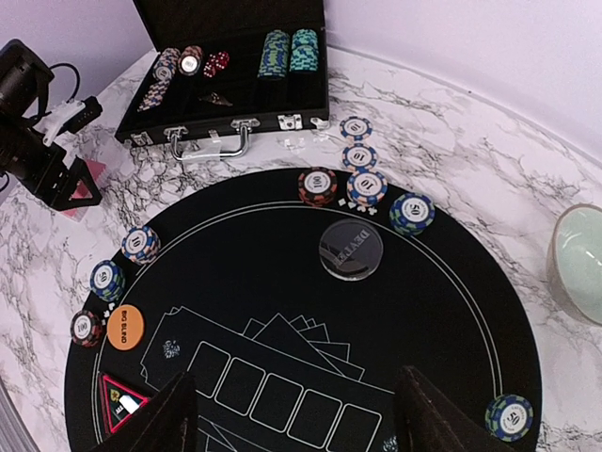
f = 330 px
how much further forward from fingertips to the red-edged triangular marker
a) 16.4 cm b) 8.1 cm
b
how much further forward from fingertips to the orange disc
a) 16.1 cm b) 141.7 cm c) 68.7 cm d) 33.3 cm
a
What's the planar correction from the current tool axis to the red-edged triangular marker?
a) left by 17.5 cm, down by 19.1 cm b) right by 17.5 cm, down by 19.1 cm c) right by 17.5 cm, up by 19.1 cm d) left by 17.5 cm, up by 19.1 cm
a
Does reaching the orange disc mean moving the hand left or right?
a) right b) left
b
